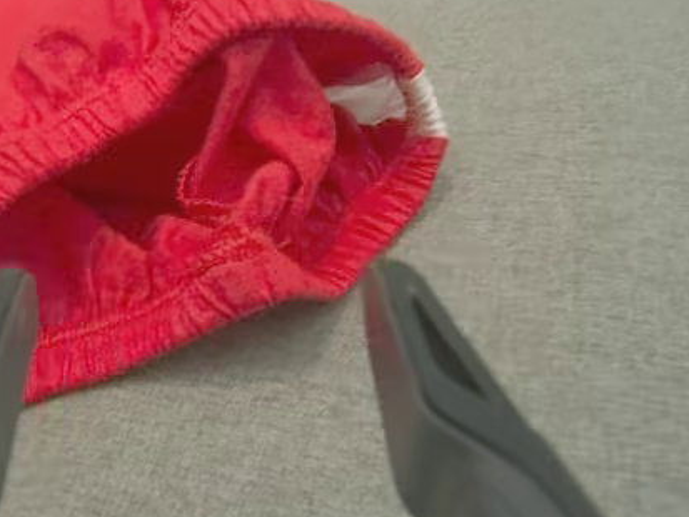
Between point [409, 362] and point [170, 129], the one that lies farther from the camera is point [170, 129].
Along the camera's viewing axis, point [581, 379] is 19.9 cm out.
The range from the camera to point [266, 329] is 21.4 cm.
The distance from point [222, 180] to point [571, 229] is 9.3 cm.
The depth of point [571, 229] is 23.5 cm.
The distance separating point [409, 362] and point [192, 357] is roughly 12.5 cm.
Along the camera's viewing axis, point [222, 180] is 21.4 cm out.
